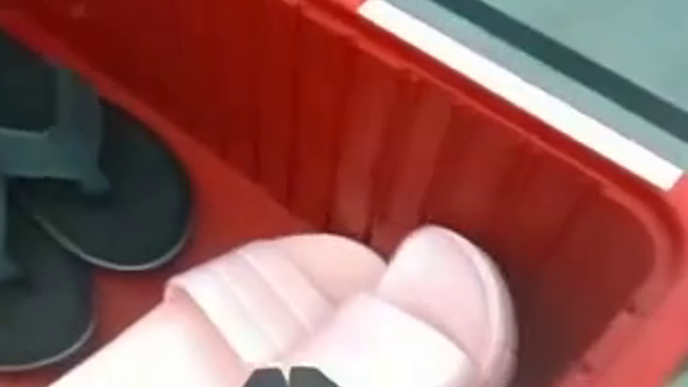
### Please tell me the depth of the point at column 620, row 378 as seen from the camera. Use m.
0.271 m

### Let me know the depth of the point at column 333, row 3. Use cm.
36.9 cm

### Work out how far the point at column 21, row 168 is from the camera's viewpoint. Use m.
0.467 m

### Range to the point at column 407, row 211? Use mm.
435 mm

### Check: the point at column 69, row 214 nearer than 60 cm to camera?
Yes

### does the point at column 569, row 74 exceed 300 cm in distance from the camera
No

